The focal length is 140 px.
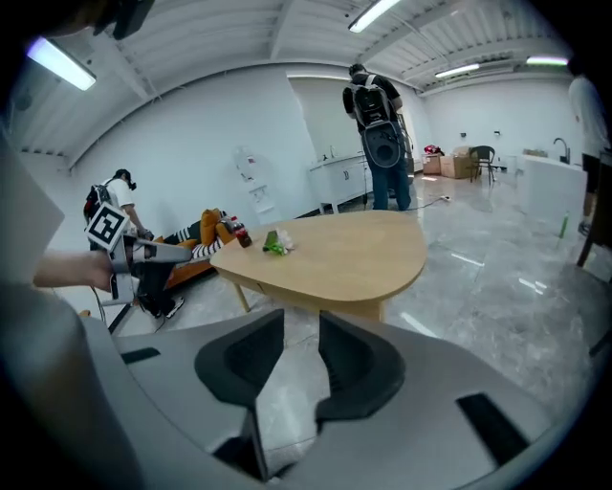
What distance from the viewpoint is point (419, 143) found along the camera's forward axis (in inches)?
120.49

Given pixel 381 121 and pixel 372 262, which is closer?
pixel 372 262

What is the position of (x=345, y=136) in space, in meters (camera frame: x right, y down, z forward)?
(0.774, -1.983, 2.325)

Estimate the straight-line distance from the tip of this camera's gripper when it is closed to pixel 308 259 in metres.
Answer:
0.310

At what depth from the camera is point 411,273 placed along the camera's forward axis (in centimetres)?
24.4

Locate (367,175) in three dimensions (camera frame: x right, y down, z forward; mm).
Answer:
(1011, -1055, 2097)

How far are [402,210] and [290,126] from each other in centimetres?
201.4

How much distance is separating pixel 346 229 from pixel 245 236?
468mm

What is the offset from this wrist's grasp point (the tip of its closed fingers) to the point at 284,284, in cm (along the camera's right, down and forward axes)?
(-4.3, 5.5, 24.0)

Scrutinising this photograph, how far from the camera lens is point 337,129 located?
87.79 inches

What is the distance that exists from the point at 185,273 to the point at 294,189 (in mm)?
1848

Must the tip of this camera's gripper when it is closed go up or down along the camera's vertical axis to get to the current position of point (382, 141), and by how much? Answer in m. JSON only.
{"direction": "up", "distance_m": 1.103}

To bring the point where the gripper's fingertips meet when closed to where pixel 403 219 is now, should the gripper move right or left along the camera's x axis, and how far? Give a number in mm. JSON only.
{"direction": "right", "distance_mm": 349}

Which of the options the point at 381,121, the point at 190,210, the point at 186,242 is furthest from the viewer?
the point at 190,210

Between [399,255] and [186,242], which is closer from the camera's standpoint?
[399,255]

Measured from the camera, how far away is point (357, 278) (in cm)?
29.0

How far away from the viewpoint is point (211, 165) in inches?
64.94

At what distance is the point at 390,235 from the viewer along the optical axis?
0.384 m

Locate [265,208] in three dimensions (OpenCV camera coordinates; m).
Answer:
(-0.510, -0.429, 1.810)

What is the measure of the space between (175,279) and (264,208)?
4.512 ft

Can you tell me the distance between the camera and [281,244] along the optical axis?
485 mm

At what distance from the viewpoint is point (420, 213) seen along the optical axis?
1.325 metres

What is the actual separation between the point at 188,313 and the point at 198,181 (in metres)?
1.654

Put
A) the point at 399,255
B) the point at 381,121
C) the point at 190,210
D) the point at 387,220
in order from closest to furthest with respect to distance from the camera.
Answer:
the point at 399,255 < the point at 387,220 < the point at 381,121 < the point at 190,210

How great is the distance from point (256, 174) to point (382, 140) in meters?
1.523

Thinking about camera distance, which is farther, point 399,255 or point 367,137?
point 367,137

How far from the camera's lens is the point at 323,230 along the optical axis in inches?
22.69
